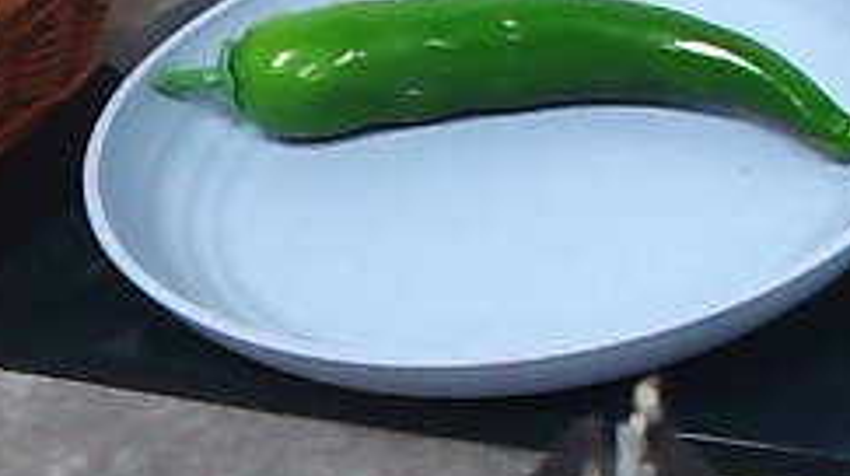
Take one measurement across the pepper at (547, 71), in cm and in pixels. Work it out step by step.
Real size ≈ 14.5 cm
Endpoints: (215, 61), (810, 80)
Size in pixels = √((810 − 215)² + (80 − 61)²) = 595 px
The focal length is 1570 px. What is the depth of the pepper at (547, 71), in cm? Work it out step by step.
Distance from the camera = focal length × real size / size in pixels = 1570 × 14.5 / 595 = 38.3 cm
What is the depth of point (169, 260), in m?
0.344
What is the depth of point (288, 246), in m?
0.361
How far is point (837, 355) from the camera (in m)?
0.321
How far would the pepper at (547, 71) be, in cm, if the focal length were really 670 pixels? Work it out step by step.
Distance from the camera = focal length × real size / size in pixels = 670 × 14.5 / 595 = 16.3 cm
